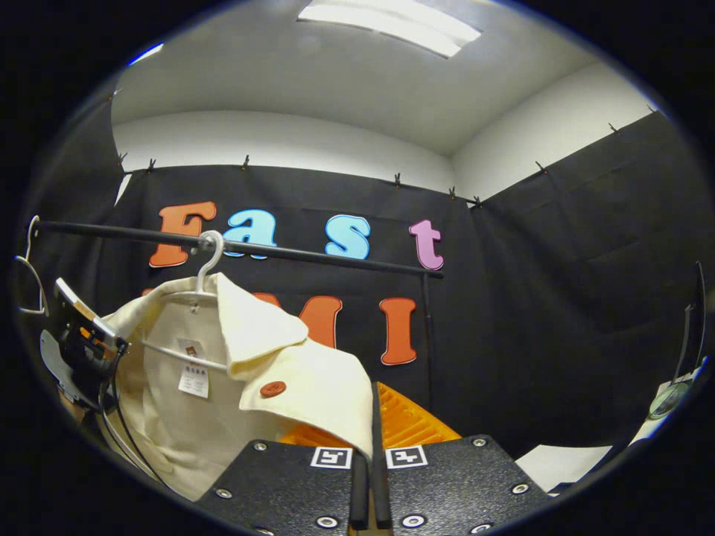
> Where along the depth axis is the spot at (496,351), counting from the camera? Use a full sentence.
The distance from the camera to the spot at (496,351) is 1.039 meters.
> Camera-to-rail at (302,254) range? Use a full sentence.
The distance between the camera and the rail at (302,254) comes out to 0.354 meters.
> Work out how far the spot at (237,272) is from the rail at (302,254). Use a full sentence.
As the crow flies, the spot at (237,272) to the rail at (302,254) is 0.605 meters.
